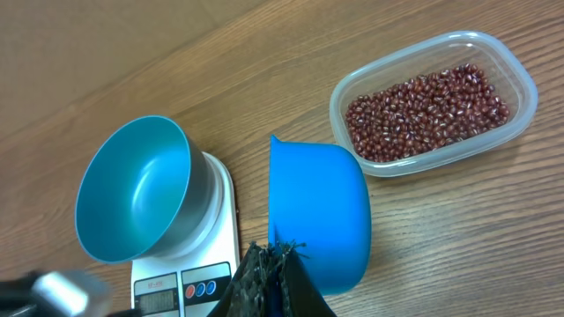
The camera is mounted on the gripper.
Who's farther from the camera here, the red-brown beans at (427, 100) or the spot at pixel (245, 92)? spot at pixel (245, 92)
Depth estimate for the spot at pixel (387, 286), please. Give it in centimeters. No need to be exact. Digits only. 27
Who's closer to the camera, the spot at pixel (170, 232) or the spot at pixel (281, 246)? spot at pixel (281, 246)
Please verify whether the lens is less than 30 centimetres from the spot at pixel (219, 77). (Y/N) N
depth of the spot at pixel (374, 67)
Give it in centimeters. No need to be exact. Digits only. 29
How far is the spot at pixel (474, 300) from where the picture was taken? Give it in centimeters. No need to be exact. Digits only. 24
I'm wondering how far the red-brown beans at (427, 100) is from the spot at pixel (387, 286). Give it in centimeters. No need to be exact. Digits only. 18
